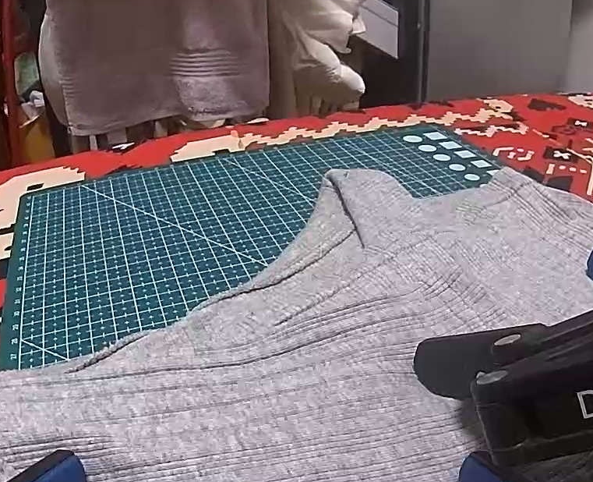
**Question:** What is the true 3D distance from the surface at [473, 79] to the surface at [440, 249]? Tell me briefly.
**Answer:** About 1512 millimetres apart.

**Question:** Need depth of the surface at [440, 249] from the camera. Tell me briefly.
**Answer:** Looks like 237 millimetres.

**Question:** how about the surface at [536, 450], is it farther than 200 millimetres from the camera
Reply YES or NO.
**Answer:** NO

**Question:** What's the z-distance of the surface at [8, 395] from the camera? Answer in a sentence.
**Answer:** I'd estimate 164 millimetres.

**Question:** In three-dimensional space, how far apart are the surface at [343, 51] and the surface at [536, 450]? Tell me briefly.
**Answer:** Straight line: 847 millimetres.

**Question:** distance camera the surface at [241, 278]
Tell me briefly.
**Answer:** Approximately 244 millimetres.

